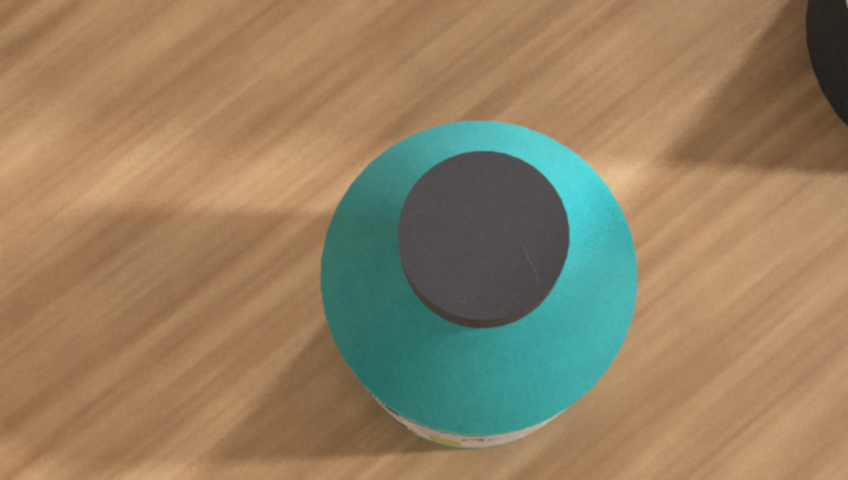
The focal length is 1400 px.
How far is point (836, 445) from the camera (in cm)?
38.3
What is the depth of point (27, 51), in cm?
40.8
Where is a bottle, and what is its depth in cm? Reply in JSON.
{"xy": [478, 281], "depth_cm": 24.2}
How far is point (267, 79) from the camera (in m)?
0.405
